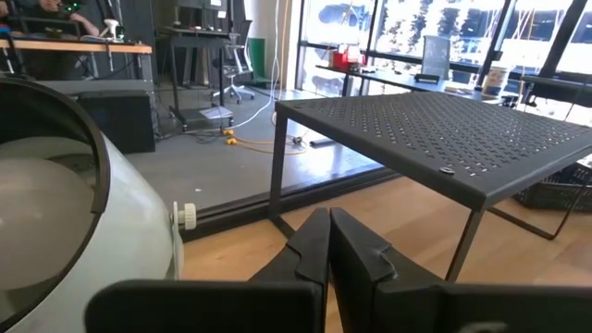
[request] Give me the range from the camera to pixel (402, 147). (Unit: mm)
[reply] 228mm
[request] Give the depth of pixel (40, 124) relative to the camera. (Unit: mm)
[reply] 132mm
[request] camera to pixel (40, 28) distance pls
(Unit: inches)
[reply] 81.0in
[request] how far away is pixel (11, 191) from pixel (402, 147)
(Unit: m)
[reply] 0.224m
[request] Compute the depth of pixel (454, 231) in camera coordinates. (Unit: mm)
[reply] 405mm
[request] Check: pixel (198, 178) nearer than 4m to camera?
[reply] yes
